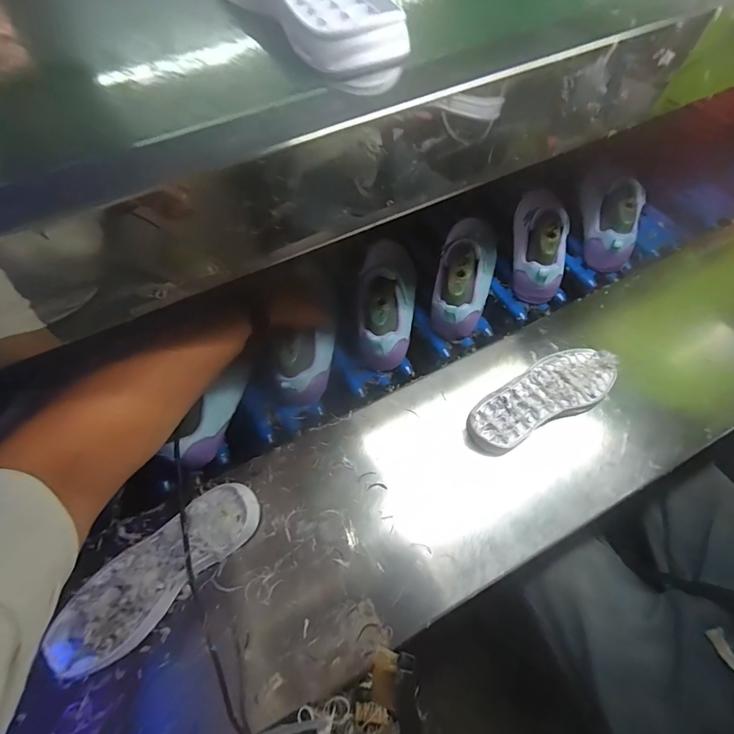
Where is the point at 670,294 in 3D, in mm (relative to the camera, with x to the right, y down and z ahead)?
(660, -158, 867)

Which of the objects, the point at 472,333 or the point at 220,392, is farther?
the point at 472,333

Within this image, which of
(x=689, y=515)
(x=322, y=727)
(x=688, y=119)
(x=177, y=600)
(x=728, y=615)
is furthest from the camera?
(x=688, y=119)

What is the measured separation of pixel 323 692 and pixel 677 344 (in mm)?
993

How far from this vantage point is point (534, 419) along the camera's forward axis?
1.582 feet

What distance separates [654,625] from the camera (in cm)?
46.4

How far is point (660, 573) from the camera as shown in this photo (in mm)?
602

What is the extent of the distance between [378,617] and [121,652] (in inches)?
9.66

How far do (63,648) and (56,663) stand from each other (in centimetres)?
1.2

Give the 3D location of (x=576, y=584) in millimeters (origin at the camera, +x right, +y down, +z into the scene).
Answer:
(260, 271, 496)

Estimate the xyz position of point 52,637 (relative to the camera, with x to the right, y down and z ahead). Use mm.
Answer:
(-295, 253, 374)

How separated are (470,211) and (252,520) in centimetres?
58.3

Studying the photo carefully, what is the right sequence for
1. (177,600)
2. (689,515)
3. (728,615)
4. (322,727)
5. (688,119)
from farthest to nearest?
(688,119) > (689,515) > (728,615) > (177,600) > (322,727)

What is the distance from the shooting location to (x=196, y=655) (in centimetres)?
39.4

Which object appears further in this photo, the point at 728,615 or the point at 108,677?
the point at 728,615

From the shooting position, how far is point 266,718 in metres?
0.364

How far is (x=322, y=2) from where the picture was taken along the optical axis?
0.311 metres

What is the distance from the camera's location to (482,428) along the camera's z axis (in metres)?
0.483

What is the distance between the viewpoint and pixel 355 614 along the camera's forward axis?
402 millimetres

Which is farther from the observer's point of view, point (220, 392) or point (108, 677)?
point (220, 392)

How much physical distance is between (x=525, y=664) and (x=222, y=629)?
0.731m

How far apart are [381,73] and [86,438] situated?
13.16 inches

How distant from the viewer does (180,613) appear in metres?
0.411
